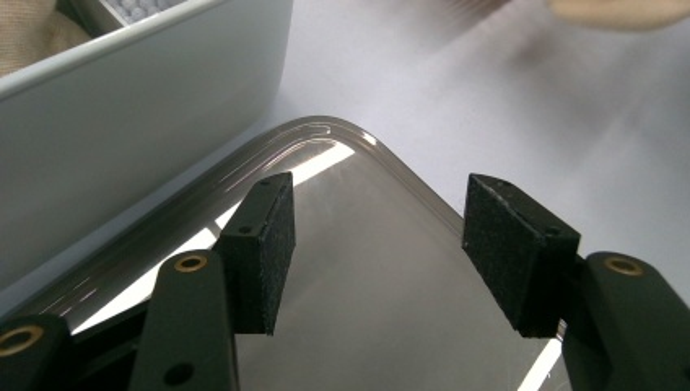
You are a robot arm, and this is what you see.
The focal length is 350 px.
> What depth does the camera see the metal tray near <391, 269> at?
14.2 cm
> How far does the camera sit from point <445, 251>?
15.1 cm
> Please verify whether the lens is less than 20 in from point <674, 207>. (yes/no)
yes
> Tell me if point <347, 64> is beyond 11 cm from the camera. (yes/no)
yes
